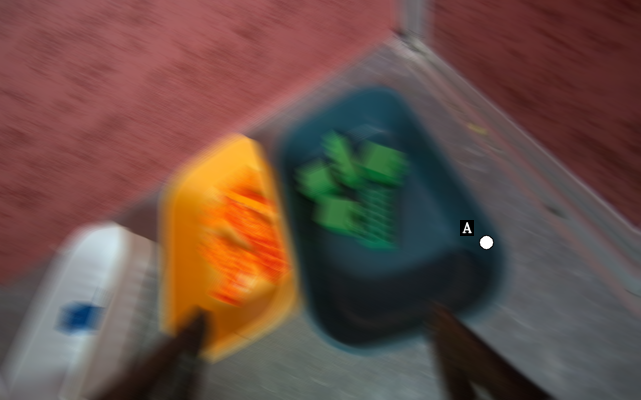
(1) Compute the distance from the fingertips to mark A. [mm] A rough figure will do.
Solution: 156 mm
